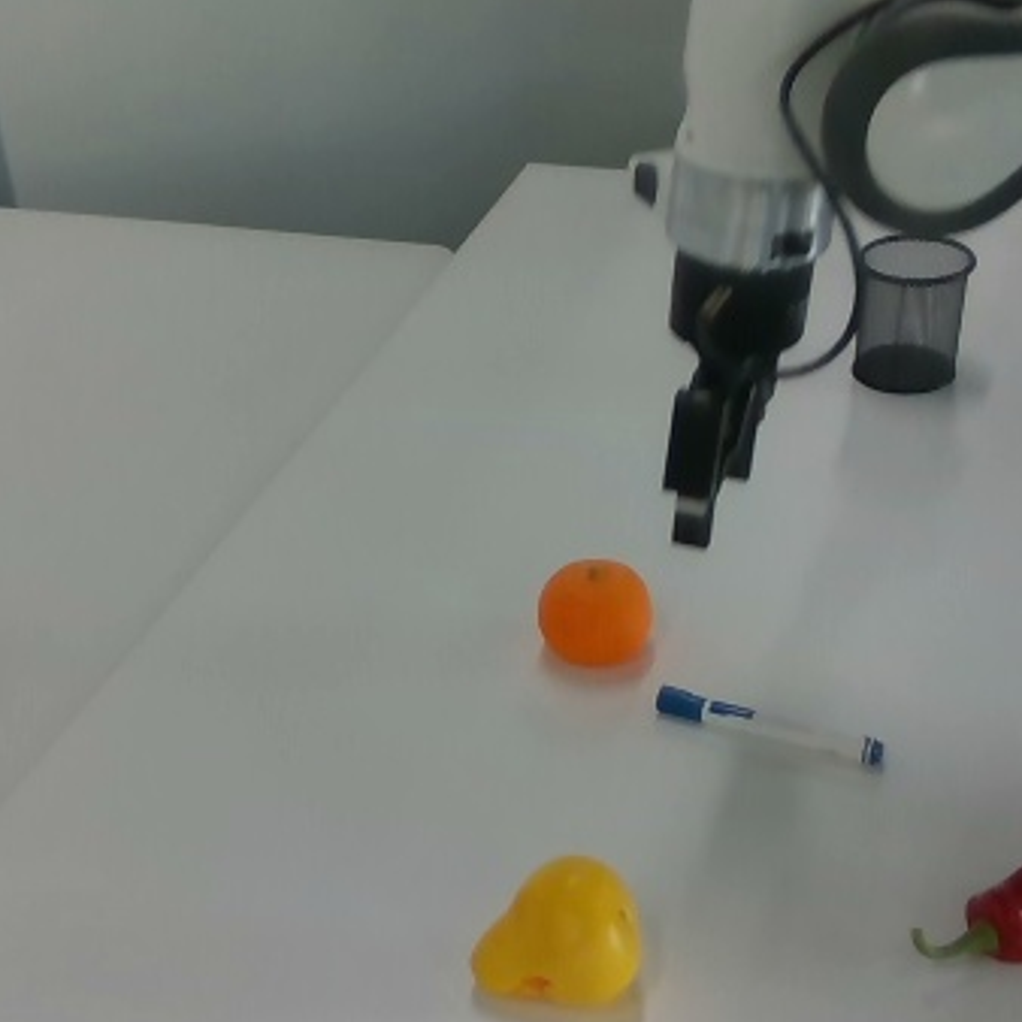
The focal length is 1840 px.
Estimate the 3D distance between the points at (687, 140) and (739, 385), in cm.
13.8
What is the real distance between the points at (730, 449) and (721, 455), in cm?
0.6
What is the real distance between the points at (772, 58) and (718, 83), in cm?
3.1
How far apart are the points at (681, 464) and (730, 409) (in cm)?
4.0
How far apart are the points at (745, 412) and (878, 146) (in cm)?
21.6
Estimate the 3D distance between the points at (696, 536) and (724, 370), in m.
0.095
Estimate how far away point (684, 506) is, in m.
1.022
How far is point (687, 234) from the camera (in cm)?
96.0
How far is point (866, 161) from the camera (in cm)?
82.5
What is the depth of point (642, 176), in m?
1.016
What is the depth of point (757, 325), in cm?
97.5
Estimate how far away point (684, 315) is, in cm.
99.1
